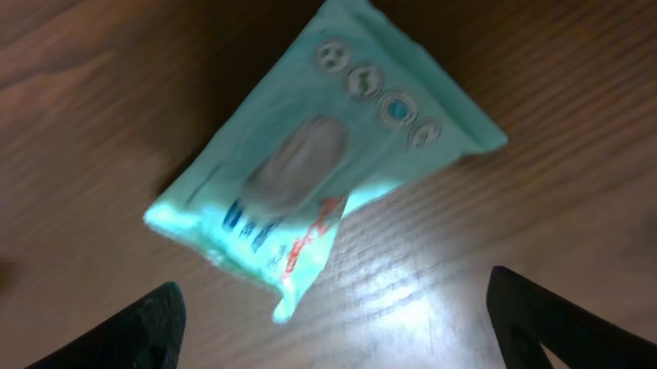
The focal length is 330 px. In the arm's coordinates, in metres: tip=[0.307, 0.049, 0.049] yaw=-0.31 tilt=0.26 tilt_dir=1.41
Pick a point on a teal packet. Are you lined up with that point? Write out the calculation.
Teal packet: at (356, 118)
Spot straight below the gripper: (329, 251)
Error right in the image ≈ 0.010 m
Error up in the image ≈ 0.054 m
Image right, in the arm's axes = (cos(yaw), sin(yaw)) = (cos(-0.31), sin(-0.31)) = (0.952, -0.305)
Image up, in the arm's axes = (-sin(yaw), cos(yaw)) = (0.305, 0.952)
Move = error right × image right + error up × image up = 0.010 × (0.952, -0.305) + 0.054 × (0.305, 0.952) = (0.026, 0.048) m
Target = tip + move = (0.307, 0.049) + (0.026, 0.048) = (0.333, 0.097) m
Length of the move = √(0.026² + 0.048²) = 0.055 m
Lined up (within 0.02 m)? 0.055 ≥ 0.02, so no
